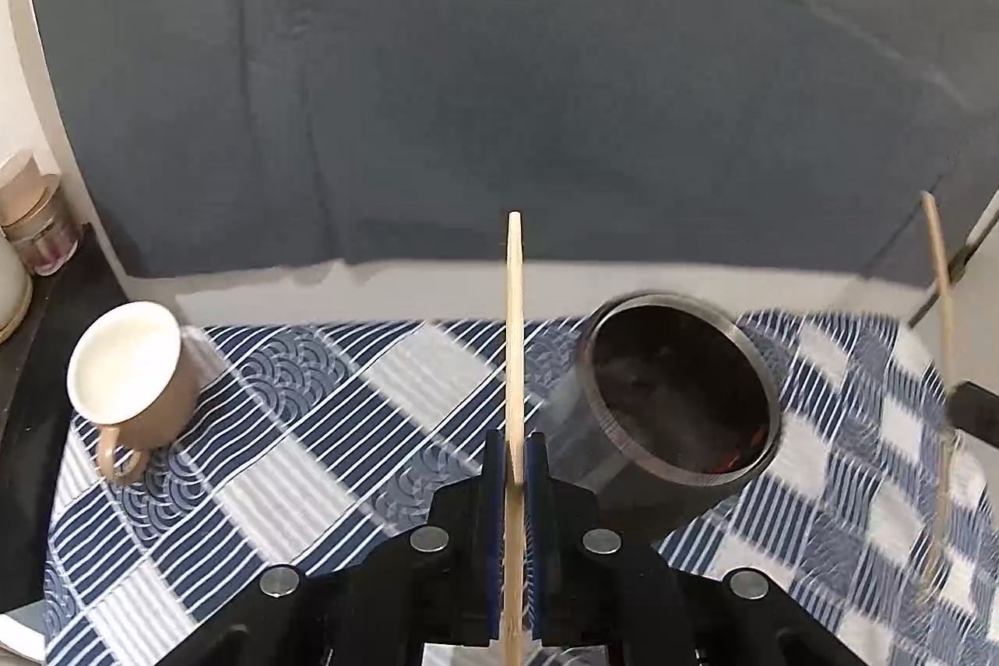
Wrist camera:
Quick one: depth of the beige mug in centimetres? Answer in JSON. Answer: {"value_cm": 24.5}
